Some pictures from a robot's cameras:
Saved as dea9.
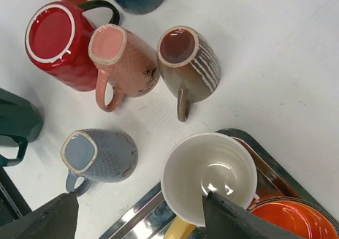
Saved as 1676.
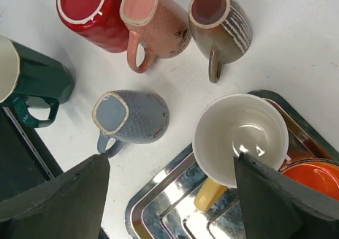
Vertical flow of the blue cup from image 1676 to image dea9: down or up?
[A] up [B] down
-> B
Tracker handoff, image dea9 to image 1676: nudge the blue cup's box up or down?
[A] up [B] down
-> A
